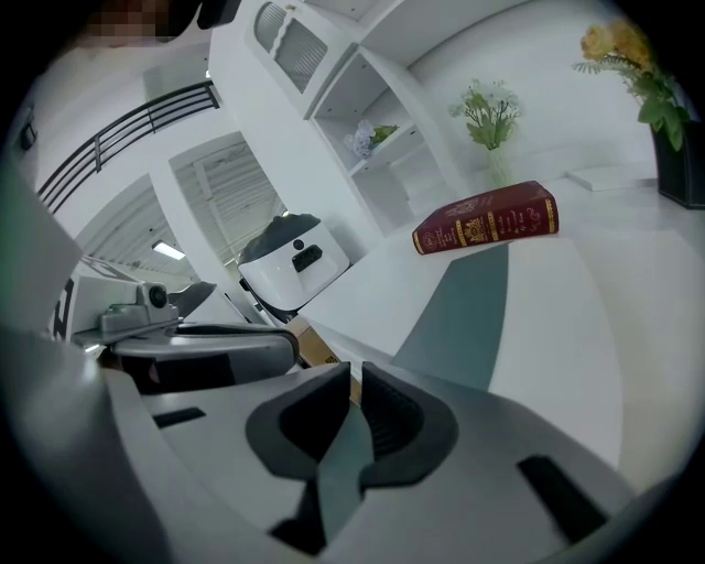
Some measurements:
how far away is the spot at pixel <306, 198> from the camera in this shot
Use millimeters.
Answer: About 1150 millimeters.
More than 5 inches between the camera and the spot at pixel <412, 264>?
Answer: Yes.
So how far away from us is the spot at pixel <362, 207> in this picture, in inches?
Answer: About 20.6 inches.
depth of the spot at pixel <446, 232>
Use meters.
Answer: About 0.238 meters.
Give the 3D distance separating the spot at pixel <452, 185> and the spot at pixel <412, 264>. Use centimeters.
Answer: About 22.1 centimeters.
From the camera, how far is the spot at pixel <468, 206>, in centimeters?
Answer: About 25.0 centimeters.
